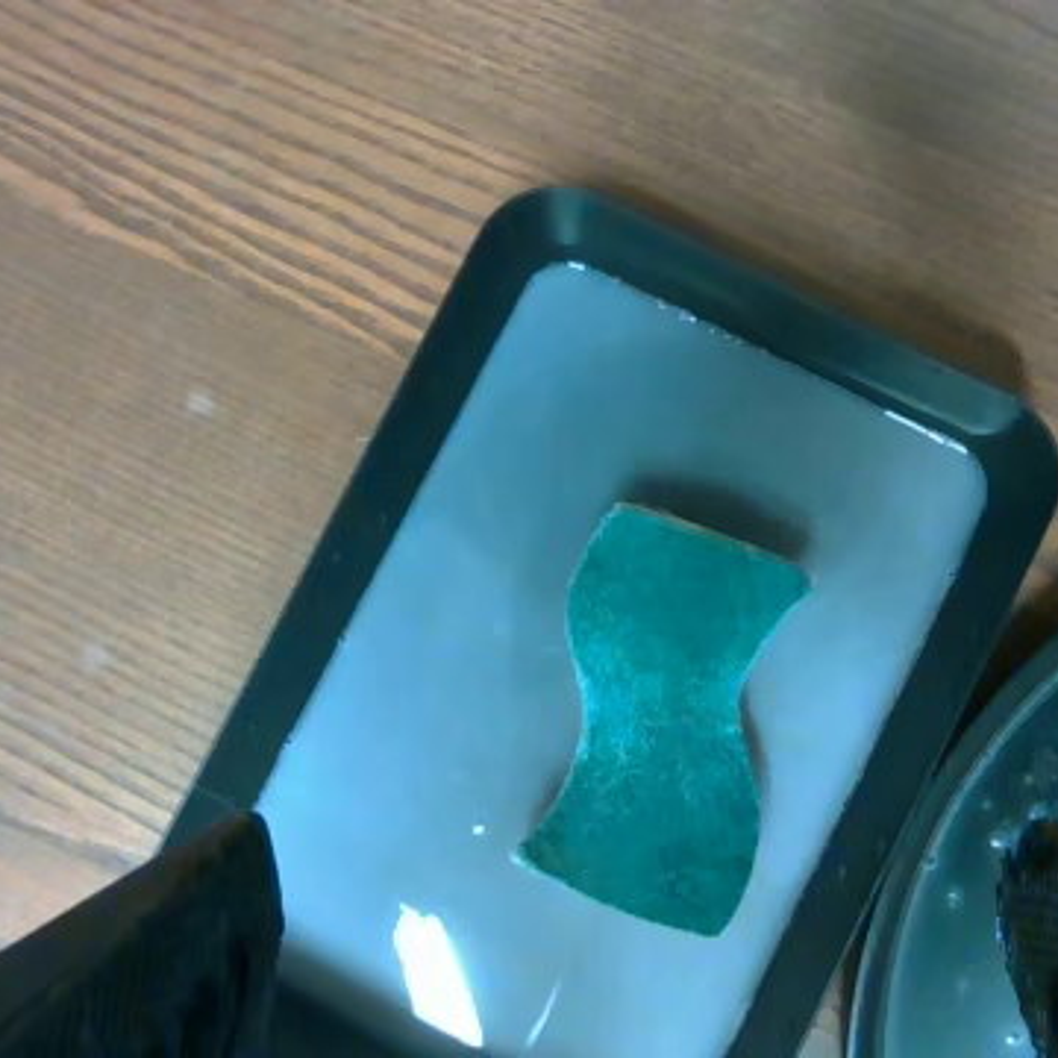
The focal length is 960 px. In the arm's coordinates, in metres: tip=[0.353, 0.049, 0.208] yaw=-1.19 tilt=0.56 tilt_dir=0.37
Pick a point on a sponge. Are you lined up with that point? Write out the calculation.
Sponge: pixel (645, 839)
Where the gripper would land: (633, 714)
Error right in the image ≈ 0.003 m
Error up in the image ≈ -0.035 m
Image right, in the arm's axes = (cos(yaw), sin(yaw)) = (cos(-1.19), sin(-1.19)) = (0.372, -0.928)
Image up, in the arm's axes = (-sin(yaw), cos(yaw)) = (0.928, 0.372)
Move = error right × image right + error up × image up = 0.003 × (0.372, -0.928) + (-0.035) × (0.928, 0.372) = (-0.031, -0.016) m
New position = tip + move = (0.353, 0.049) + (-0.031, -0.016) = (0.322, 0.033) m
Distance to move = √((-0.031)² + (-0.016)²) = 0.035 m
Lined up (within 0.02 m)? 0.035 ≥ 0.02, so no
